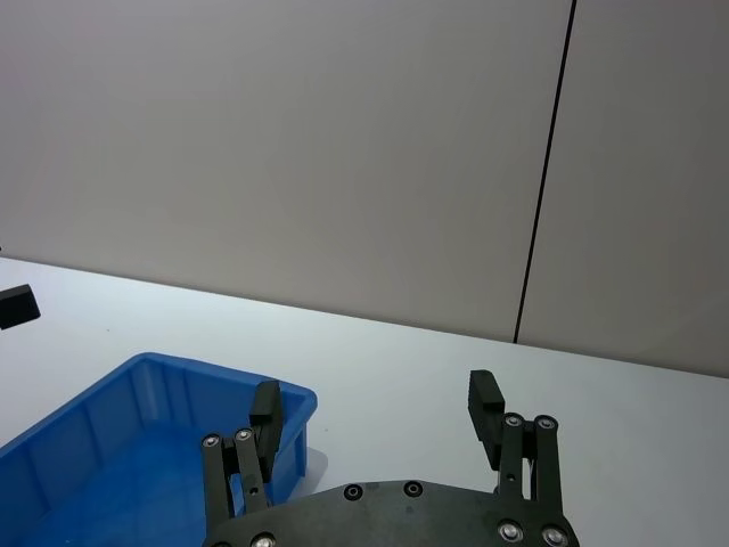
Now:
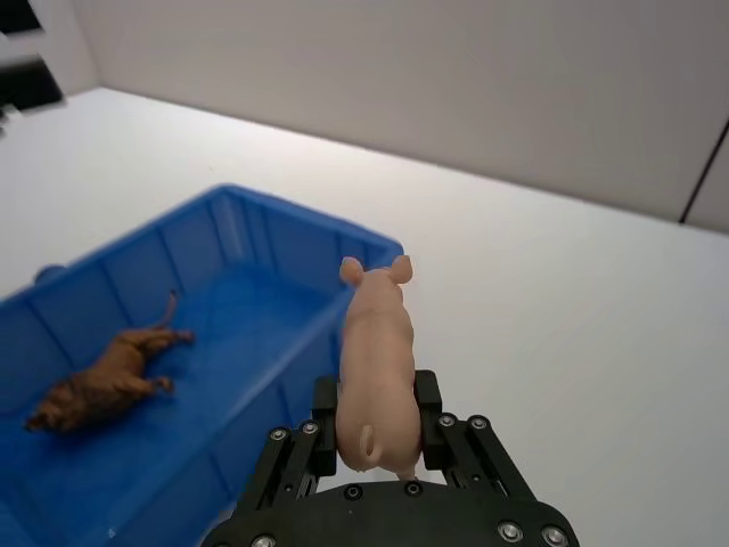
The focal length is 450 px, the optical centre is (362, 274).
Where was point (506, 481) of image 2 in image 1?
on the gripper
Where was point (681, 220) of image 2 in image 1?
[514, 341]
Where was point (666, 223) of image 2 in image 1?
[508, 344]
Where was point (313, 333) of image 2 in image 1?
hidden
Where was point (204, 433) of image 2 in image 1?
out of view
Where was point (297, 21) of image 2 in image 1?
[193, 198]
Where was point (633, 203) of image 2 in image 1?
[480, 330]
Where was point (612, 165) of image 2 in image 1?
[460, 304]
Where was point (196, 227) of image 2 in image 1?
[117, 396]
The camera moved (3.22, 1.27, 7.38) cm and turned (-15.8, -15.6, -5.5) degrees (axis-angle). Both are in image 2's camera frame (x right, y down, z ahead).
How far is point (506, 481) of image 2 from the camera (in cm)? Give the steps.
Match in image 1: it moves with the camera, so can't triangulate
Depth by eye ~ 12.0 cm
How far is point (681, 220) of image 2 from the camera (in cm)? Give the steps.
Match in image 1: (514, 341)
Lens distortion: small
With the camera's turn undone = (514, 341) rotated by (15.8, 15.6, 5.5) degrees = (665, 239)
Shift in y = 239 - 220 = 19 px
Pixels from centre = 239 - 274 = -35 px
Depth = (focal length * move down - pixels from centre * move ahead) / shift = (450 * 1.27 - (-35) * 7.38) / 19 = (571.5 - (-258.3)) / 19 = 829.8 / 19 = 43.7 cm
